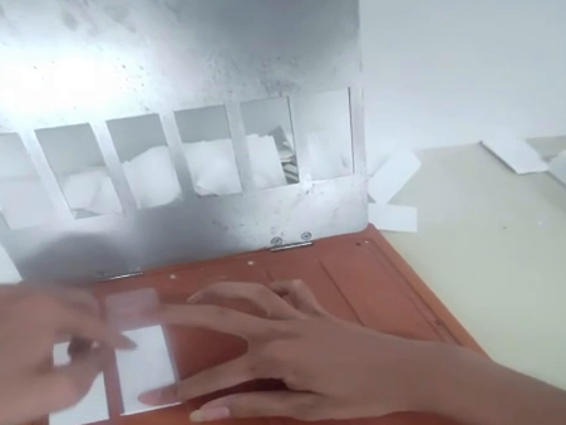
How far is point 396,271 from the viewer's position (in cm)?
32.4

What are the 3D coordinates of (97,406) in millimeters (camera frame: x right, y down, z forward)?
(-114, 155, 203)

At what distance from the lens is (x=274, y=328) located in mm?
224

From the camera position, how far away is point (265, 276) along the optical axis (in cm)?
31.3

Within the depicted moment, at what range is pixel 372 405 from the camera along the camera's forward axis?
19.6cm

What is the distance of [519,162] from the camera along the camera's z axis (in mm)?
499

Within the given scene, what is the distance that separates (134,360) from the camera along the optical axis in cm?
23.3

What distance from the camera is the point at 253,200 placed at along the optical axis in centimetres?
32.3

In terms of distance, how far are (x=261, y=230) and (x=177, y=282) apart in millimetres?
89

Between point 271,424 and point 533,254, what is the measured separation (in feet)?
0.995

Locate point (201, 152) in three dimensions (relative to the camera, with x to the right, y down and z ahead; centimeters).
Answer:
(-7.3, -6.8, 36.9)

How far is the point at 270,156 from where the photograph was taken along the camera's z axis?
37.0 cm

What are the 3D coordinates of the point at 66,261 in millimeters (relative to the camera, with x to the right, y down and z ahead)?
(-165, 46, 282)

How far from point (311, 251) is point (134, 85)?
20.0 centimetres

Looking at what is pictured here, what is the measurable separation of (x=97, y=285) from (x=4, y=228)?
8.4 cm

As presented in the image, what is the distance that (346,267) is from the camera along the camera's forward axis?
1.070 ft
